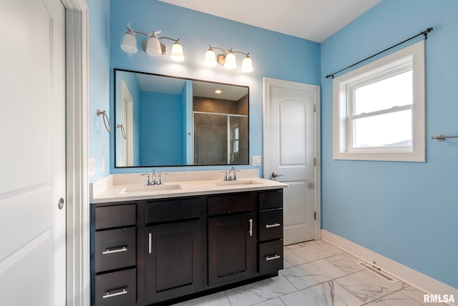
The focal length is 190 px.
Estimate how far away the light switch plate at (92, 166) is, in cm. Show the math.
Opposite edges: (91, 157), (91, 175)
Real size ≈ 11.4 cm
Size in the image = 175 - 157 = 18 px
Depth = focal length × real size / size in the image = 190 × 11.4 / 18 = 120.3 cm
